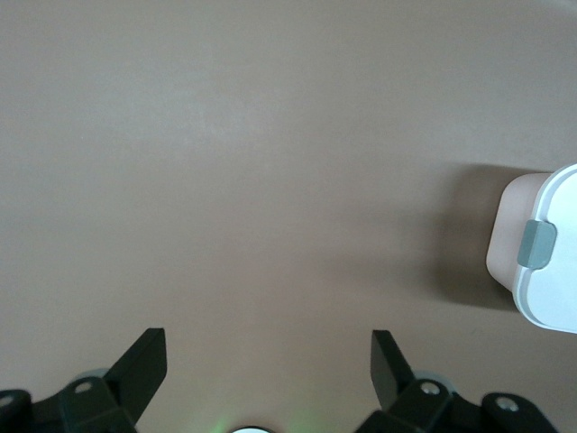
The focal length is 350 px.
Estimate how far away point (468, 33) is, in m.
0.569
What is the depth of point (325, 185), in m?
0.616
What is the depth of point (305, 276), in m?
0.644
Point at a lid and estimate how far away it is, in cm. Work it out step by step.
Pixel: (545, 280)
Edge pixels: (544, 182), (544, 327)
Apparent span = 327 − 182 = 145 px
True span ≈ 20.0 cm
Distance = focal length × true span / apparent span = 350 × 20.0 / 145 = 48.3 cm
